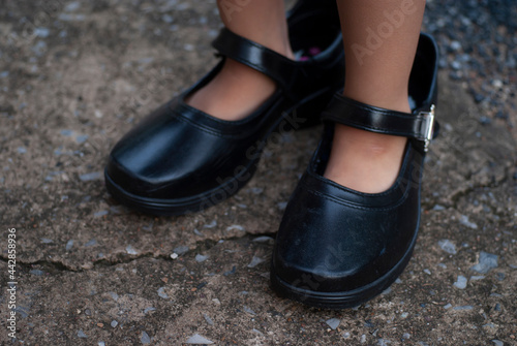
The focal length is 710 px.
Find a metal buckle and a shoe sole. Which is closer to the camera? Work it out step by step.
Metal buckle: at (428, 126), depth ≈ 36.8 cm
Shoe sole: at (235, 180), depth ≈ 40.6 cm
Depths: 36.8 < 40.6
Answer: metal buckle
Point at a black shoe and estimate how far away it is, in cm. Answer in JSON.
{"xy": [350, 220], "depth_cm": 34.4}
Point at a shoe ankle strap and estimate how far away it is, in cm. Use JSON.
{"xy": [384, 120], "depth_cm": 35.1}
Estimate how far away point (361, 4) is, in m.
0.327
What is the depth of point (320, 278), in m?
0.332
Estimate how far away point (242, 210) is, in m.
0.404
